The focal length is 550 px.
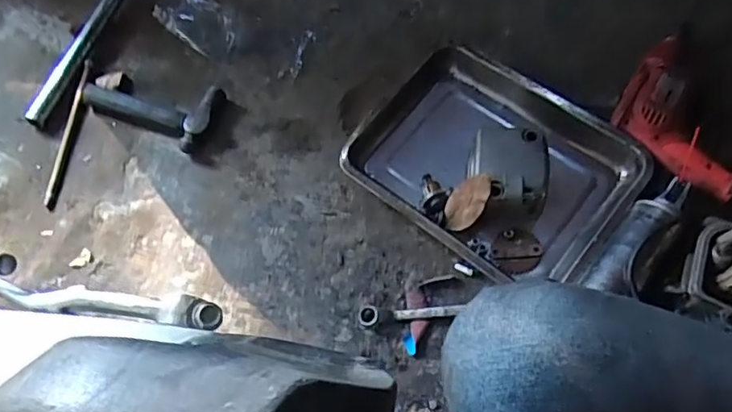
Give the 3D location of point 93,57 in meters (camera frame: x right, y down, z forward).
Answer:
(-0.429, -0.233, 0.875)

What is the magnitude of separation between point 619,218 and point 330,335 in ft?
1.27

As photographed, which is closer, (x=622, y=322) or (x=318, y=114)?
(x=622, y=322)

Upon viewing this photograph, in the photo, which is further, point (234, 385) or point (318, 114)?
point (318, 114)

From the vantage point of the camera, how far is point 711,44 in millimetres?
769

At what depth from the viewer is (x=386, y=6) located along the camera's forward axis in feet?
2.84

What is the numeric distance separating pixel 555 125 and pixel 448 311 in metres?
0.29

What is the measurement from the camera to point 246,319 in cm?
69.9

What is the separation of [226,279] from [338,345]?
0.17 m

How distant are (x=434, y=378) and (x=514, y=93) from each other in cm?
40.6

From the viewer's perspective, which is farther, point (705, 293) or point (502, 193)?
point (502, 193)

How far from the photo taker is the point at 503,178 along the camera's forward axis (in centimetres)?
69.4

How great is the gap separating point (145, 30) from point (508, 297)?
31.61 inches

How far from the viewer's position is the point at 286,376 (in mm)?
173

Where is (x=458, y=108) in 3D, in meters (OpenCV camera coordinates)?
(0.139, -0.146, 0.821)

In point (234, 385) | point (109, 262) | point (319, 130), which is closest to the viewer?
point (234, 385)

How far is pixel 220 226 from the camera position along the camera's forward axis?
2.471 feet

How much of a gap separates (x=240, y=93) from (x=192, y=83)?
3.60 inches

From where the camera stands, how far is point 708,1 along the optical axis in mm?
769

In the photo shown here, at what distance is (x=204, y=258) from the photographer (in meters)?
0.74

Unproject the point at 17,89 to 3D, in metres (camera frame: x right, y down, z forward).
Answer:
(-0.535, -0.178, 0.853)

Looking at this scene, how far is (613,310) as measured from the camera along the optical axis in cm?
29.7

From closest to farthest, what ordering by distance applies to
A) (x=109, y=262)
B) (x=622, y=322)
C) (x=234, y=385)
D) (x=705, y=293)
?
(x=234, y=385), (x=622, y=322), (x=705, y=293), (x=109, y=262)
